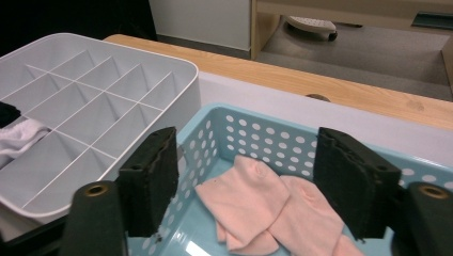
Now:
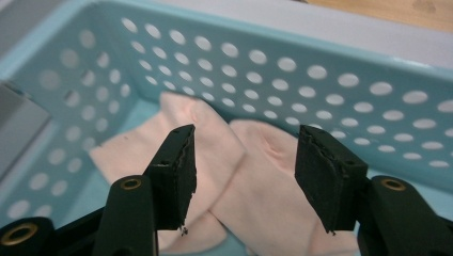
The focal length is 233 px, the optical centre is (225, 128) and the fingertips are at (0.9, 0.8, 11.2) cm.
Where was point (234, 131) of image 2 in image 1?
[283, 181]
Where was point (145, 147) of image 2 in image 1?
[226, 188]
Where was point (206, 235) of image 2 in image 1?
[266, 244]
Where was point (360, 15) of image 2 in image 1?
[365, 110]
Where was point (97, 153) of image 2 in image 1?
[199, 188]
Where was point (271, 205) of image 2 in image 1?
[308, 227]
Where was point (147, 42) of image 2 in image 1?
[237, 127]
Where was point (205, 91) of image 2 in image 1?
[265, 156]
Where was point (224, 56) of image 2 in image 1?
[281, 137]
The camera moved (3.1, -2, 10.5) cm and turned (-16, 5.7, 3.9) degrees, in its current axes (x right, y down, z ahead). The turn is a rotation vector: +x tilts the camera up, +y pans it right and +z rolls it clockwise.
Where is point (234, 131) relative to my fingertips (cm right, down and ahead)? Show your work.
In image 1: (283, 181)
Lens distortion: small
Corrected for the turn = (283, 181) rotated by (16, -5.7, -3.9) degrees = (259, 112)
Shift in x = 259 - 234 = 25 px
Pixels from centre = 259 - 225 = 34 px
Depth = (focal length · move right - pixels from centre · move ahead) / shift = (233 · 3.1 - 34 · 10.5) / 25 = (722.3 - 357) / 25 = 365.3 / 25 = 14.6 cm
Right of the camera = (x - centre x) · depth / focal length = (234 - 225) · 14.6 / 233 = 0.6 cm
Down from the camera = (y - centre y) · depth / focal length = (131 - 128) · 14.6 / 233 = 0.2 cm
Offset = (right, down, depth) - fingertips = (0.6, 0.2, 14.6) - (0.9, 0.8, 11.2) = (-0.3, -0.6, 3.4) cm
Between the fingers? no
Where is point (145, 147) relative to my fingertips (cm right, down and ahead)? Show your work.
In image 1: (226, 188)
Lens distortion: small
Corrected for the turn = (226, 188) rotated by (16, -5.7, -3.9) degrees = (205, 122)
Shift in x = 205 - 145 = 60 px
Pixels from centre = 205 - 225 = -20 px
Depth = (focal length · move right - pixels from centre · move ahead) / shift = (233 · 3.1 - (-20) · 10.5) / 60 = (722.3 - (-210)) / 60 = 932.3 / 60 = 15.5 cm
Right of the camera = (x - centre x) · depth / focal length = (145 - 225) · 15.5 / 233 = -5.3 cm
Down from the camera = (y - centre y) · depth / focal length = (147 - 128) · 15.5 / 233 = 1.3 cm
Offset = (right, down, depth) - fingertips = (-5.3, 1.3, 15.5) - (0.9, 0.8, 11.2) = (-6.2, 0.5, 4.3) cm
Between the fingers? no
